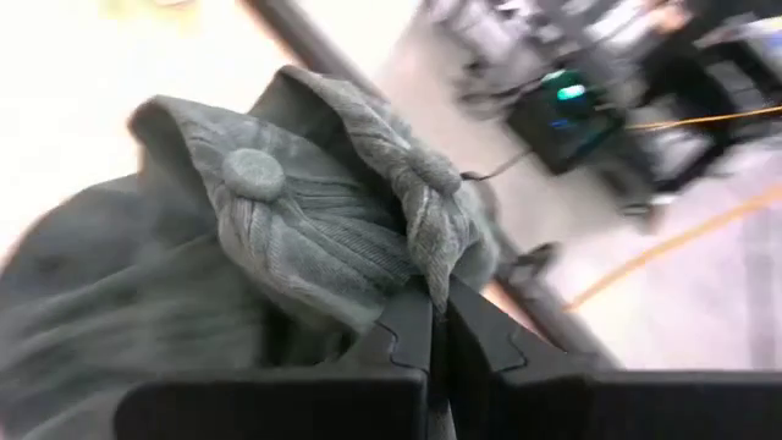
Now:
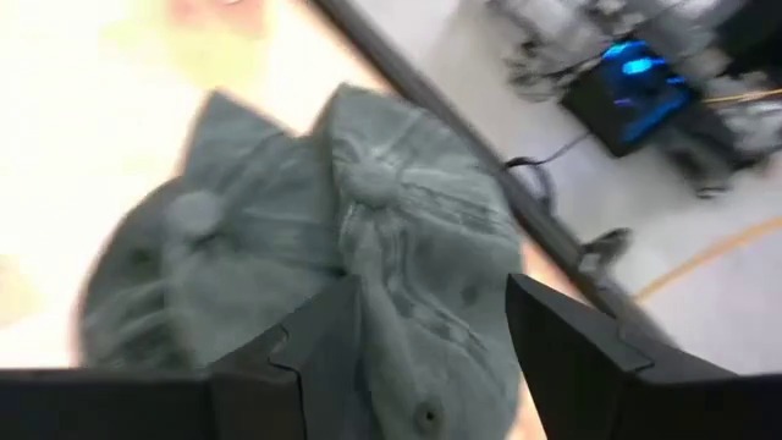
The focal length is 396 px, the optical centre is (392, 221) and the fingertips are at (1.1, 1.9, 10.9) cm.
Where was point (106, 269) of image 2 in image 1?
[11, 280]
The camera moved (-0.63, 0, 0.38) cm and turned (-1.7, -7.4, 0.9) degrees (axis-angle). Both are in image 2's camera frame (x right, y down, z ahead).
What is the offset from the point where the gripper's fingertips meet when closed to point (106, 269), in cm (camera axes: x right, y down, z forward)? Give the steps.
Same point in image 1: (11, 280)
Lens distortion: small
Corrected for the turn = (11, 280) rotated by (1.7, 7.4, -0.9) degrees = (101, 268)
Shift in x = 101 − 106 = -5 px, too small to triangulate
Depth by eye ≈ 19.6 cm
Right of the camera ≈ -14.4 cm
Down from the camera ≈ 2.4 cm
From the fingertips = (right, down, depth) − fingertips = (-14.4, 2.4, 19.6) − (1.1, 1.9, 10.9) = (-15.5, 0.5, 8.7) cm
Between the fingers? no
